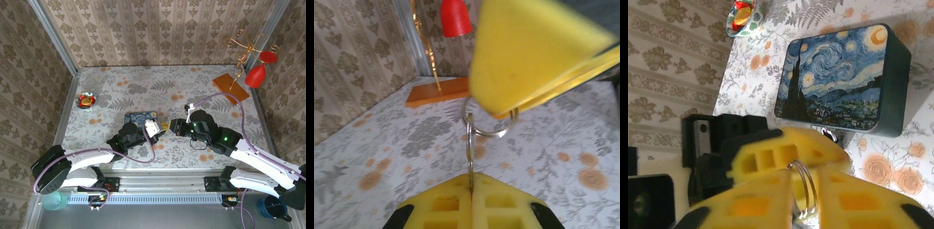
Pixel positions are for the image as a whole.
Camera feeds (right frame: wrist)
> Please say distance from gripper finger tip until the blue box at (839,75). (in cm) Leave out the unit.
21.9
